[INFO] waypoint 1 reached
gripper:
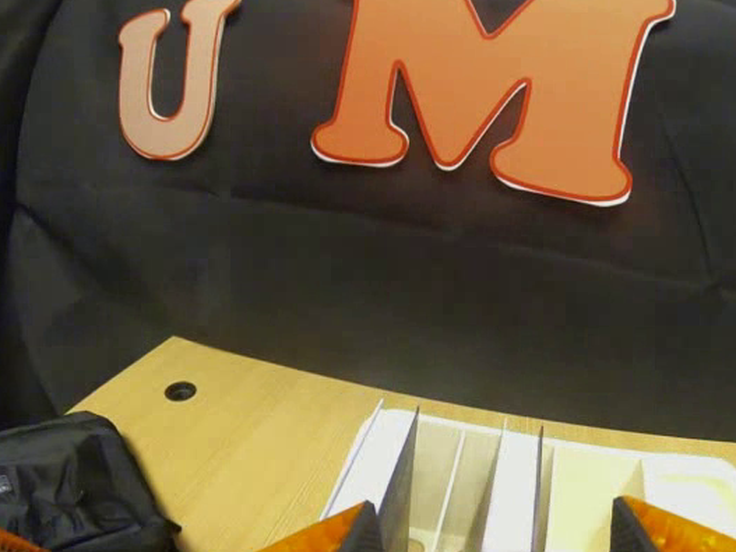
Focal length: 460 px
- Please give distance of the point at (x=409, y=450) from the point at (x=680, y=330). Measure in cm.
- about 37.8 cm
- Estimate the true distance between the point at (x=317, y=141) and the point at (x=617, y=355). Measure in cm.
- about 47.1 cm
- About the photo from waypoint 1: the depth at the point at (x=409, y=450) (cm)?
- about 28.8 cm
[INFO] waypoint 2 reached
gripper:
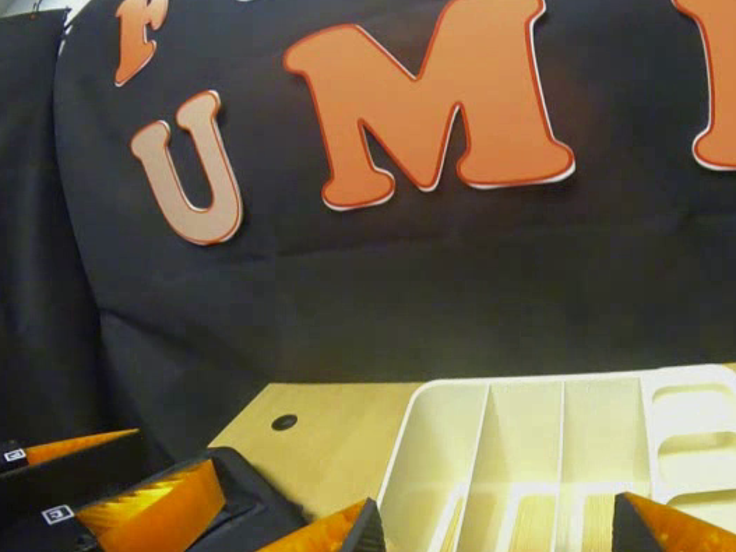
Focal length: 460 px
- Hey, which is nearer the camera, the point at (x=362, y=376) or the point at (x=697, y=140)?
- the point at (x=697, y=140)
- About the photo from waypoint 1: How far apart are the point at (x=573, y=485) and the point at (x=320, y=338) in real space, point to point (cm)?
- about 42.9 cm
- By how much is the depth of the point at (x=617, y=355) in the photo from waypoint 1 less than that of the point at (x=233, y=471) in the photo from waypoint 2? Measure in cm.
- 10.7 cm
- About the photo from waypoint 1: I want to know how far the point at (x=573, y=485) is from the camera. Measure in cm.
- about 32.5 cm
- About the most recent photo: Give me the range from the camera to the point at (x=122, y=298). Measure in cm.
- about 102.0 cm
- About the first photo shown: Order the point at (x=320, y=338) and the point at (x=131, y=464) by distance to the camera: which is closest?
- the point at (x=131, y=464)
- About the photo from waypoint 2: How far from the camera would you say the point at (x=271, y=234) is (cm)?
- about 73.7 cm
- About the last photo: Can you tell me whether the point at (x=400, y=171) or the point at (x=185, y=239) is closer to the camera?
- the point at (x=400, y=171)
